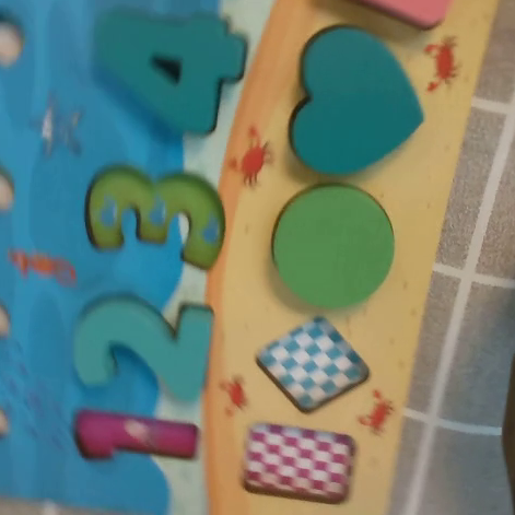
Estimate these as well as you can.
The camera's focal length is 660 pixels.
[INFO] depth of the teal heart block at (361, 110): 17cm
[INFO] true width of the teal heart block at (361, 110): 3cm
